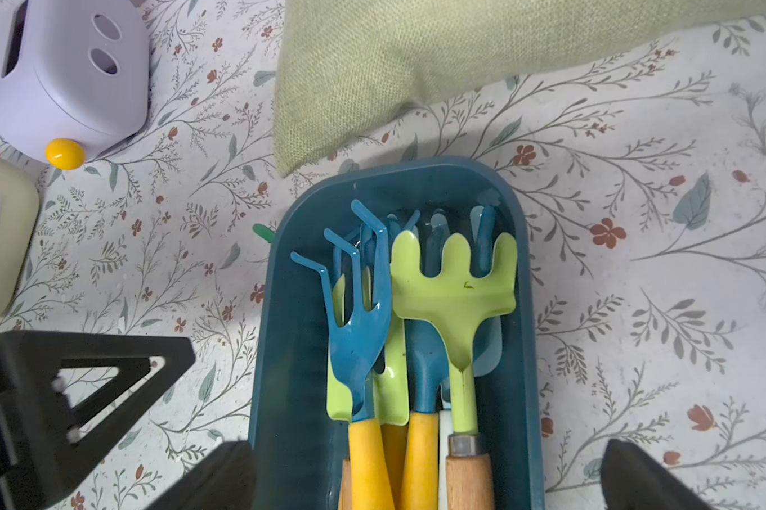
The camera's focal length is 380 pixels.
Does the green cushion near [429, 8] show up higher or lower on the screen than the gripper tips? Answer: In the picture, the green cushion near [429, 8] appears higher than the gripper tips.
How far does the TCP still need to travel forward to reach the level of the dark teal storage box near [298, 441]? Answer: Roughly 4.1 inches.
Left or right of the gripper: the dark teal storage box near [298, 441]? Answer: Should be left.
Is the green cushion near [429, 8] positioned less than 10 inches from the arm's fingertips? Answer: yes
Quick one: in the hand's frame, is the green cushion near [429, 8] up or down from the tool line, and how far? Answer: The gripper should go 4.2 inches up.
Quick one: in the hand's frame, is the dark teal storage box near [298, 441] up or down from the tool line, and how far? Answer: Shift 4.9 inches down.
